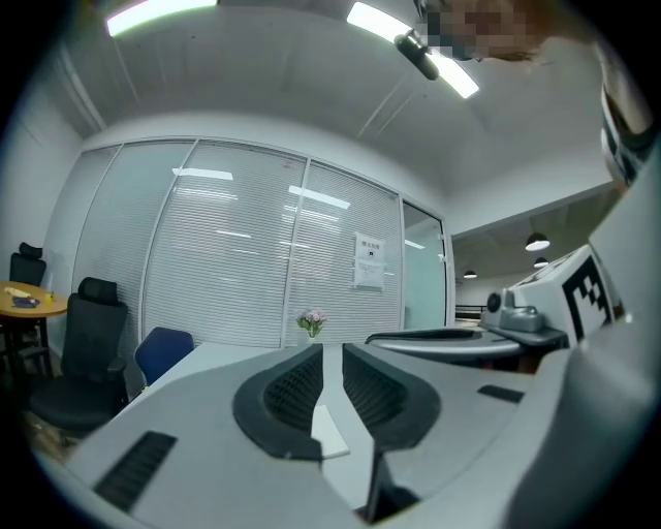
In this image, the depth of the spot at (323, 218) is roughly 1.28 m.
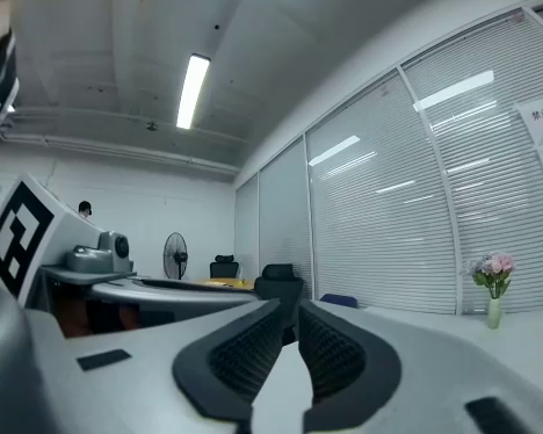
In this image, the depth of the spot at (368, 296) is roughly 1.01 m.
